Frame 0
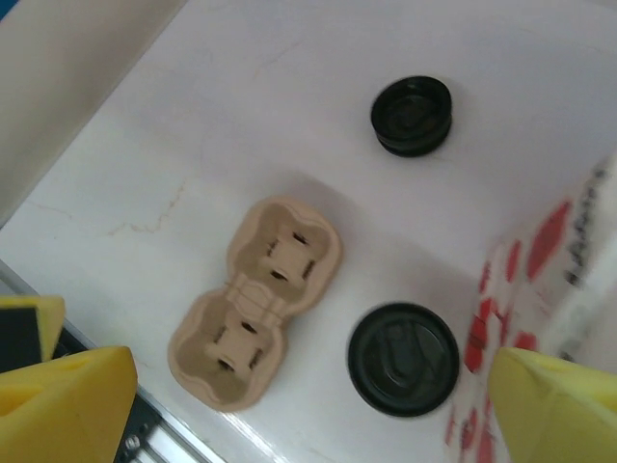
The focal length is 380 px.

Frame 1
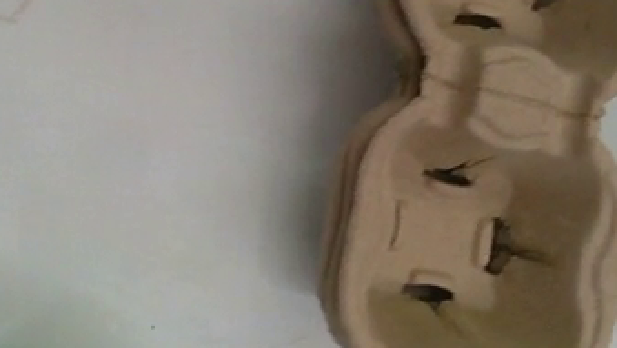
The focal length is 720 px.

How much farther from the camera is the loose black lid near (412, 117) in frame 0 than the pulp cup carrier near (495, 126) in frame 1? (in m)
0.192 m
